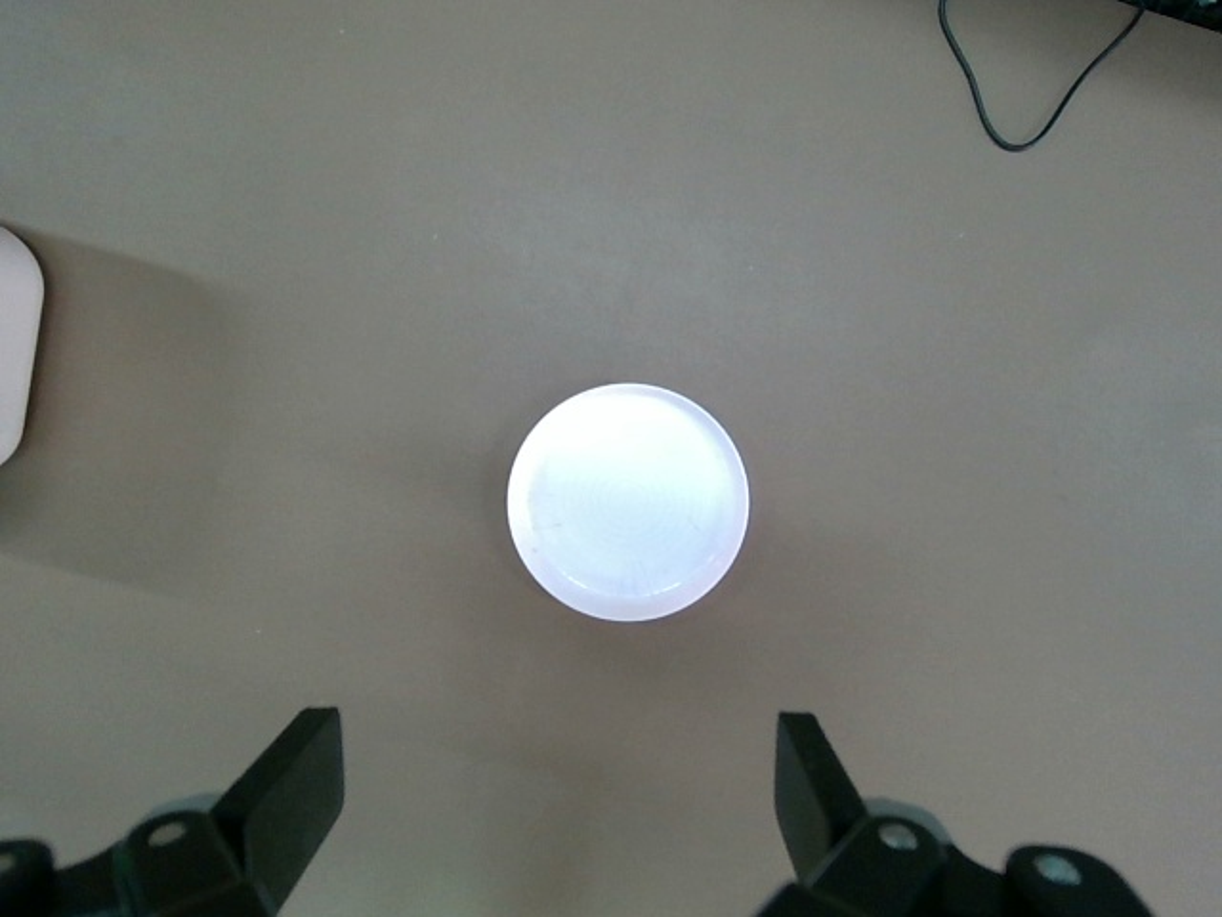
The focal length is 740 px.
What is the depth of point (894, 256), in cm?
55.9
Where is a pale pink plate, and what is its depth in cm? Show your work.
Location: (629, 503)
Edge pixels: (506, 503), (749, 503)
Size in pixels = 749 - 506 = 243 px
True size ≈ 18.7 cm
Distance = focal length * true size / size in pixels = 740 * 18.7 / 243 = 56.9 cm
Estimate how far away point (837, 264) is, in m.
0.560
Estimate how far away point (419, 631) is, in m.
0.601
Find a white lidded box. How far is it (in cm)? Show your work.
Location: (14, 344)
Edge pixels: (22, 241), (22, 438)
Size in pixels = 438 - 241 = 197 px
True size ≈ 15.3 cm
Distance = focal length * true size / size in pixels = 740 * 15.3 / 197 = 57.5 cm
